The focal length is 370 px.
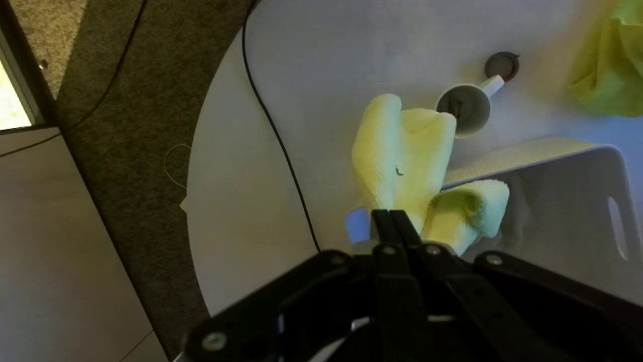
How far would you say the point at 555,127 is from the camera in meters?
0.618

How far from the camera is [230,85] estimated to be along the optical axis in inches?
29.80

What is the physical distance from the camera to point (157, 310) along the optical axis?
1989mm

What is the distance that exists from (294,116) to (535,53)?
1.417ft

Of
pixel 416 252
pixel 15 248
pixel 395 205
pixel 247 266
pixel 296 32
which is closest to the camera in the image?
pixel 416 252

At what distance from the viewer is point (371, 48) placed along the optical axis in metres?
0.661

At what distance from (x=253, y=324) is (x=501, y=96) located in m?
0.649

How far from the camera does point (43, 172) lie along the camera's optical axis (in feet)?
5.236

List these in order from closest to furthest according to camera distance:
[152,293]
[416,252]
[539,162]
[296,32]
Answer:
[416,252] → [539,162] → [296,32] → [152,293]

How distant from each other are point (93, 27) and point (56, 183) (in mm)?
706

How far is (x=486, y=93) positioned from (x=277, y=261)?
56.0 cm

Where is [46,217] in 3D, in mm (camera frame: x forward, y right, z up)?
(1559, -1166, -146)

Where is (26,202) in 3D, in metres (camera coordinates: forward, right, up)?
(1.494, -1.201, -0.078)

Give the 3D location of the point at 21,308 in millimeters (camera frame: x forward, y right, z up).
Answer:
(1365, -1116, -464)

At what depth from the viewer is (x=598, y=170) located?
53.3cm

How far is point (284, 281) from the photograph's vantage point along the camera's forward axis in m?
0.109

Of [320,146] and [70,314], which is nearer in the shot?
[320,146]

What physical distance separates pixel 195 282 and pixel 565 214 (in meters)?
1.686

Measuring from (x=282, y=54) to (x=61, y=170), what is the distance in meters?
1.487

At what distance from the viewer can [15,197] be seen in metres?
1.460

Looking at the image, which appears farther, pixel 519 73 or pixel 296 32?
pixel 296 32

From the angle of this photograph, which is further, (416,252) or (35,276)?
(35,276)

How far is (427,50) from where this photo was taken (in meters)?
0.637
